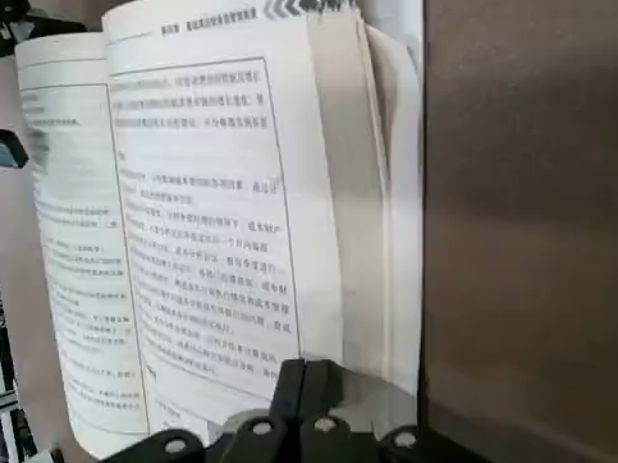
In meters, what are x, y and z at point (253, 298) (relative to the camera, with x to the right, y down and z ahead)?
(-0.018, 0.022, 0.169)

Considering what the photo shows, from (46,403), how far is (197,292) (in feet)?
2.75

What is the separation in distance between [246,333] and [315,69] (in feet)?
0.31

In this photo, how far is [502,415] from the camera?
0.384 ft

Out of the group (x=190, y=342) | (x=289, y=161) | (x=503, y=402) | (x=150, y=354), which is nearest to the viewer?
(x=503, y=402)

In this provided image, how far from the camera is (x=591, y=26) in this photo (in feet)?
0.28

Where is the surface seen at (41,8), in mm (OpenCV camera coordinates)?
(-223, -187, 416)

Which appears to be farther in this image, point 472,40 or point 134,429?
point 134,429

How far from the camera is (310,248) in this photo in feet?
0.47

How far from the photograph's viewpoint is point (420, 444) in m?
0.10

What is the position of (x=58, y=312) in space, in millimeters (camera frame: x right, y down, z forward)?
(-147, 48, 301)

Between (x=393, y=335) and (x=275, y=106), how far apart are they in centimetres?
7.1

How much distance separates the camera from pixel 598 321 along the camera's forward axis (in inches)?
3.72

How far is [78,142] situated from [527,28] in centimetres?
22.4

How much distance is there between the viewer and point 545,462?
4.32 inches

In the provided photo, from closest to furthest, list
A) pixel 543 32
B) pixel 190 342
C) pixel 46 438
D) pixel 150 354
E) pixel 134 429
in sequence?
pixel 543 32 → pixel 190 342 → pixel 150 354 → pixel 134 429 → pixel 46 438

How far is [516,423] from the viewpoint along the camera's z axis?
11.4cm

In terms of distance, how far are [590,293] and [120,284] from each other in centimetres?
22.5

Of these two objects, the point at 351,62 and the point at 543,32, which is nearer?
the point at 543,32

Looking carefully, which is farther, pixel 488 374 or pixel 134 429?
pixel 134 429

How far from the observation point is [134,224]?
0.22 m

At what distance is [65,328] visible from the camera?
29.7cm

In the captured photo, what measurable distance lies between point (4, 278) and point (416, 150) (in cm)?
120.3
